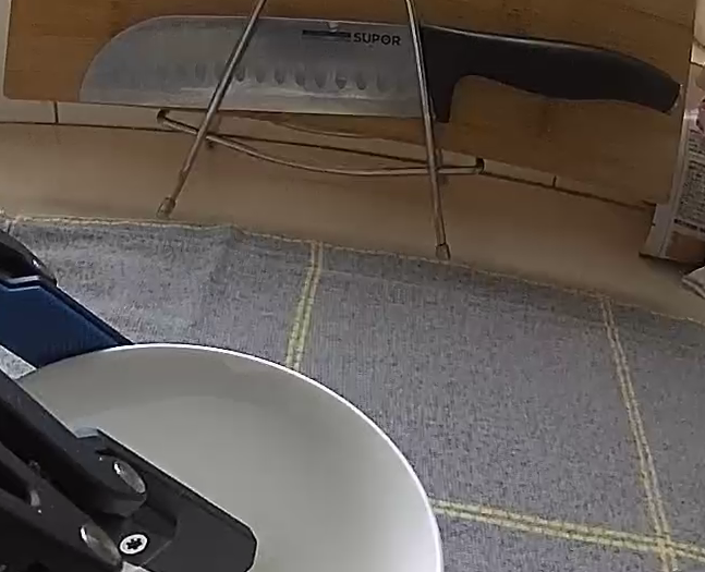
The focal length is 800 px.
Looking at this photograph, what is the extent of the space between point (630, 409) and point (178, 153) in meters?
0.299

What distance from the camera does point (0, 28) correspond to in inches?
18.80

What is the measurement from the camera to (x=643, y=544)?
270 millimetres

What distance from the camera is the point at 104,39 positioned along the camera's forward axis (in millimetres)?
395

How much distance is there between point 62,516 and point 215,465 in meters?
0.080

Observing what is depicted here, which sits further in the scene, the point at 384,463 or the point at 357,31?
the point at 357,31

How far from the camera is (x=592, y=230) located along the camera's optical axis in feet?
1.553

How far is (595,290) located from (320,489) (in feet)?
0.939

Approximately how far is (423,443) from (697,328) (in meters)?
0.191

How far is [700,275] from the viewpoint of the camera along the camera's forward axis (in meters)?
0.443

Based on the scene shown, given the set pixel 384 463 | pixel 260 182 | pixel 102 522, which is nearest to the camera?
pixel 102 522

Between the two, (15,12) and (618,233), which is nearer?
(15,12)

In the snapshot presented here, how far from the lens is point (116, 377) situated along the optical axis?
0.555 ft

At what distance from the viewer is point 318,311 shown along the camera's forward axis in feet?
1.171

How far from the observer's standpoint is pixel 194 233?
0.396 m

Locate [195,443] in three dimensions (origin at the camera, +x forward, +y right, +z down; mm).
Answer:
(172, -34, 34)

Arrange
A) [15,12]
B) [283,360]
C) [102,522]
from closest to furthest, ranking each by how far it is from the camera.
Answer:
[102,522]
[283,360]
[15,12]

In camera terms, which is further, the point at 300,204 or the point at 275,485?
the point at 300,204

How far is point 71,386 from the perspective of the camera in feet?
0.545

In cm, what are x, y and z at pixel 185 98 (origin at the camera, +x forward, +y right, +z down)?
(39.9, -8.0, -9.7)

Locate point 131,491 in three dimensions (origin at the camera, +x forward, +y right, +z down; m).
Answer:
(0.114, -0.033, 0.030)

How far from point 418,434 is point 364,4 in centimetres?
21.1

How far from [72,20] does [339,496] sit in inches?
12.83
